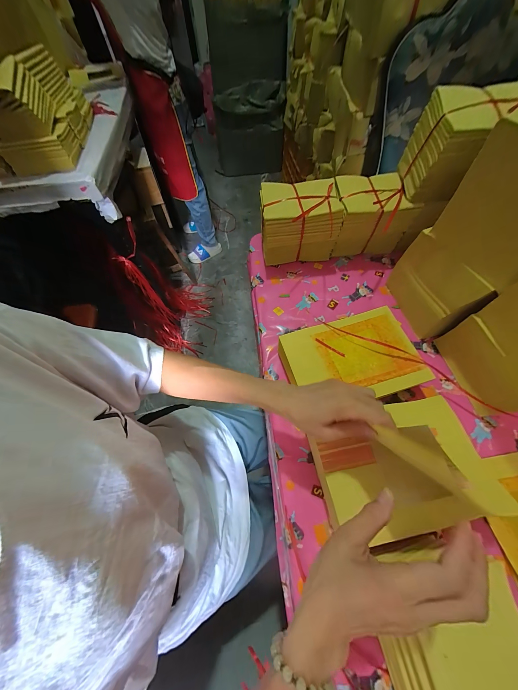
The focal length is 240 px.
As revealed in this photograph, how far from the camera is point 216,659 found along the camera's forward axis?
62.7 centimetres

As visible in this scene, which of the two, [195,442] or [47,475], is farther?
[195,442]

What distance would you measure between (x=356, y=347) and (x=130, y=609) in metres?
0.434

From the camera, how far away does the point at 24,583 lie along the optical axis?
0.463ft

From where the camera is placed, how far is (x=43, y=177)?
68.3cm

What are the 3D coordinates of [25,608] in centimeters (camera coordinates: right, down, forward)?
(-13.6, 15.4, 14.1)

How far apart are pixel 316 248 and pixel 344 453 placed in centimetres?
43.9

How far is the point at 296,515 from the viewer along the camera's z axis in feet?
1.210

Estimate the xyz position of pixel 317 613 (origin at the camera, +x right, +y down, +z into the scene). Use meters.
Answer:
(0.048, 0.218, 0.196)

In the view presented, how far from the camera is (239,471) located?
54.7 cm

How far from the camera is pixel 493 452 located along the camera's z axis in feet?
1.328

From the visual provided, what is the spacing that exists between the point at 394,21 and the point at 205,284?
1.260 meters

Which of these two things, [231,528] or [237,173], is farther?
[237,173]

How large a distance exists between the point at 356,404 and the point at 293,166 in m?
1.910

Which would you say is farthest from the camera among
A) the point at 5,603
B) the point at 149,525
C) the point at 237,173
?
the point at 237,173

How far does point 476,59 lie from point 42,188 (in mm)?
1373

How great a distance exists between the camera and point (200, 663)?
62.5cm

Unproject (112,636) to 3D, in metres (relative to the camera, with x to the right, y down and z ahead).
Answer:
(-0.110, 0.218, 0.180)

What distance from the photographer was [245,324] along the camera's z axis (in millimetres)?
1358

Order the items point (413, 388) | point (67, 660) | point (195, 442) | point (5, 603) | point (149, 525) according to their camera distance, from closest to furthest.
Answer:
point (5, 603)
point (67, 660)
point (149, 525)
point (413, 388)
point (195, 442)

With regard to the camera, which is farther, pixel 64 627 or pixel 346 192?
pixel 346 192

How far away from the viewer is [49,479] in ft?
0.571

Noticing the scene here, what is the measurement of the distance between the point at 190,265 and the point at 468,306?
1.540 m
